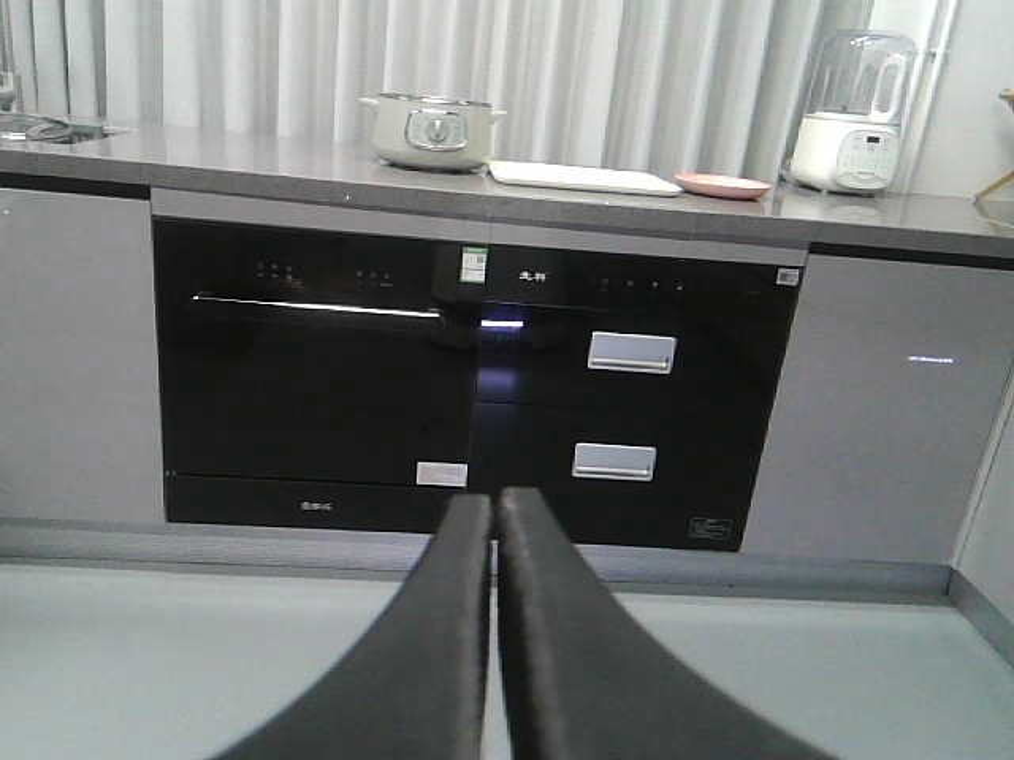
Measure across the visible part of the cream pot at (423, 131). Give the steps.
Physical size ≈ 23.5 cm
Edges: (373, 127), (492, 138)
Apparent size = √((492 − 373)² + (138 − 127)²) = 120 px
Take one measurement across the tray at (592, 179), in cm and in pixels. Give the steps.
Physical size ≈ 38.5 cm
Edges: (488, 171), (680, 187)
Apparent size = √((680 − 488)² + (187 − 171)²) = 193 px
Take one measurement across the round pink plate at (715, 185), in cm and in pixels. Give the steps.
Physical size ≈ 17.9 cm
Edges: (676, 181), (767, 192)
Apparent size = √((767 − 676)² + (192 − 181)²) = 92 px
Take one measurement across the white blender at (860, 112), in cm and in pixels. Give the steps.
Physical size ≈ 22.7 cm
Edges: (805, 104), (898, 119)
Apparent size = √((898 − 805)² + (119 − 104)²) = 94 px
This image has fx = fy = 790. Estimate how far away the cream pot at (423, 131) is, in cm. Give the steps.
Depth = focal length × physical size / apparent size = 790 × 23.5 / 120 = 154.7 cm
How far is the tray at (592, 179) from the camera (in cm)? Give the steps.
Depth = focal length × physical size / apparent size = 790 × 38.5 / 193 = 157.6 cm
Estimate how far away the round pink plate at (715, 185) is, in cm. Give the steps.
Depth = focal length × physical size / apparent size = 790 × 17.9 / 92 = 153.7 cm
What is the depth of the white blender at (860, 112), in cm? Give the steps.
Depth = focal length × physical size / apparent size = 790 × 22.7 / 94 = 190.8 cm
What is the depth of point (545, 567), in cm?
9.2
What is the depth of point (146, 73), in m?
1.88
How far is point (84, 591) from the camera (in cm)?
150.2
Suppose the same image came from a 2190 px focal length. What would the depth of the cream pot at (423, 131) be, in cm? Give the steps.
Depth = focal length × physical size / apparent size = 2190 × 23.5 / 120 = 428.9 cm
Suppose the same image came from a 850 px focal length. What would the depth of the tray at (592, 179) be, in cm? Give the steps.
Depth = focal length × physical size / apparent size = 850 × 38.5 / 193 = 169.6 cm
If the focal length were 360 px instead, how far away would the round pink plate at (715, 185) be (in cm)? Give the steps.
Depth = focal length × physical size / apparent size = 360 × 17.9 / 92 = 70.0 cm
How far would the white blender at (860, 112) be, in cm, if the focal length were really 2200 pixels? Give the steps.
Depth = focal length × physical size / apparent size = 2200 × 22.7 / 94 = 531.3 cm
